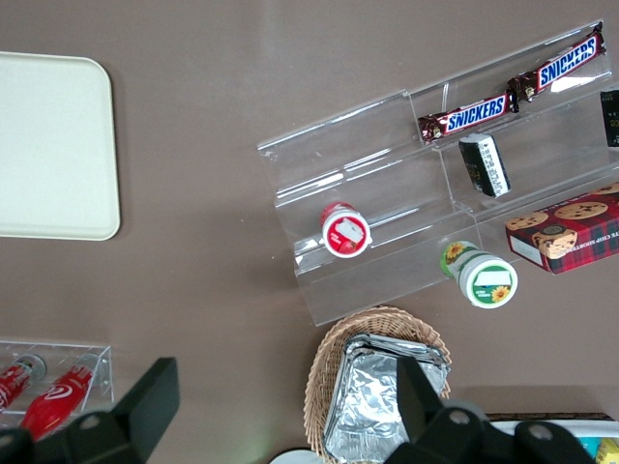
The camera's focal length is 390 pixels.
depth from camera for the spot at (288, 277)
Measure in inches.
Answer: approx. 24 inches
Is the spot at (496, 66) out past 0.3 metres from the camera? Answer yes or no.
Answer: yes
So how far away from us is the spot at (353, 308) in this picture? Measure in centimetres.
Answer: approx. 51 centimetres
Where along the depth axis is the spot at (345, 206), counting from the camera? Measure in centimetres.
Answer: approx. 46 centimetres
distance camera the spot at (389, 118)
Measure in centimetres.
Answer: approx. 55 centimetres
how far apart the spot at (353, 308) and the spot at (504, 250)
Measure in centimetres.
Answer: approx. 21 centimetres
